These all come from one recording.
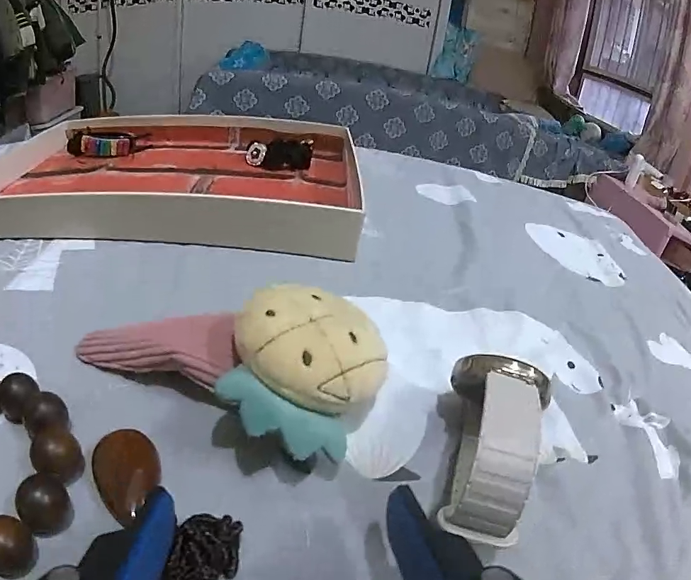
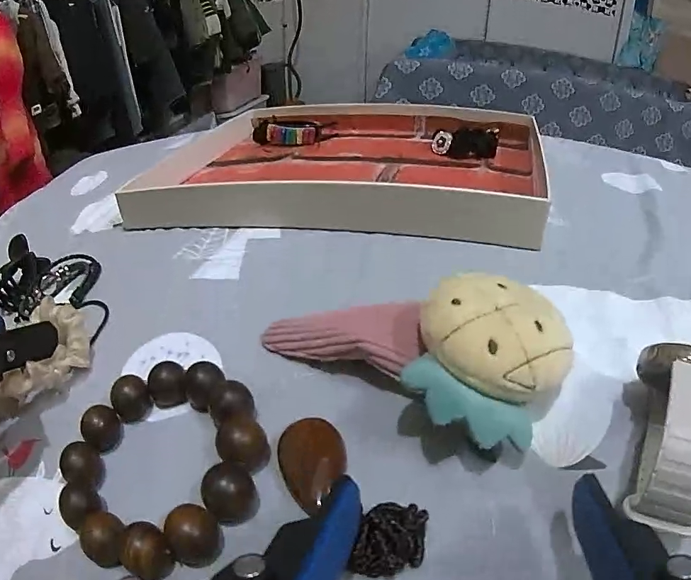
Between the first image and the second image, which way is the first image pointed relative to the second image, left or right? right
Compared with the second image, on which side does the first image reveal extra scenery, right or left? right
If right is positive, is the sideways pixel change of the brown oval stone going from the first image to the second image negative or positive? positive
